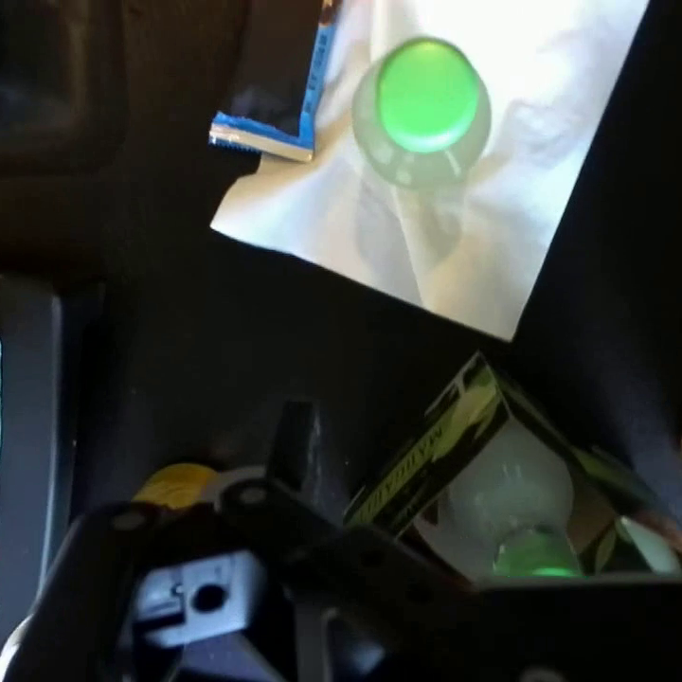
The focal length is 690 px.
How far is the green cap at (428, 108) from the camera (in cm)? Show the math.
Physical size ≈ 2.7 cm
Edges: (428, 39), (428, 152)
Size in the image = 152 - 39 = 113 px
Distance = focal length · physical size / size in the image = 690 · 2.7 / 113 = 16.5 cm
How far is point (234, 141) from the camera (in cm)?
32.6
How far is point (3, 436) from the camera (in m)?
0.34
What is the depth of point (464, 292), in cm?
33.7
